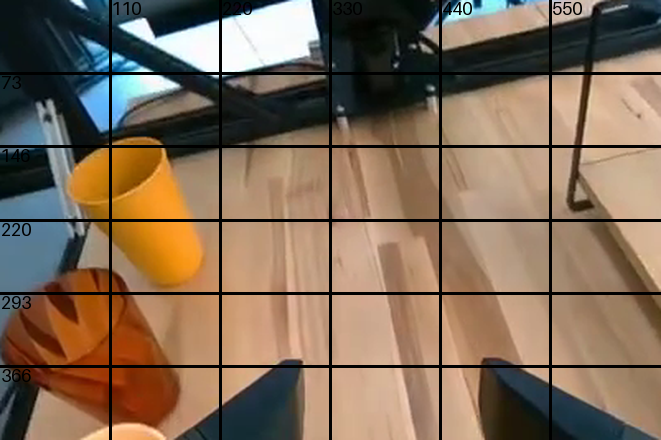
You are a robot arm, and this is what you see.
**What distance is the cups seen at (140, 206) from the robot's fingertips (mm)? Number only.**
389

